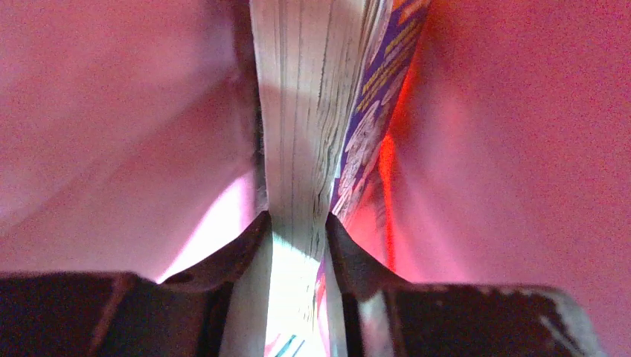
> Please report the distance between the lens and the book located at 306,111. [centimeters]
10.6cm.
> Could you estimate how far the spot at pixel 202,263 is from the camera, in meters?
0.086m.
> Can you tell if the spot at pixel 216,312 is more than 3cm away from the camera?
Yes.
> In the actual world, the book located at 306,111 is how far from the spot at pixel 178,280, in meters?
0.063m.
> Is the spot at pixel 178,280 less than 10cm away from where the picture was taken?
Yes.
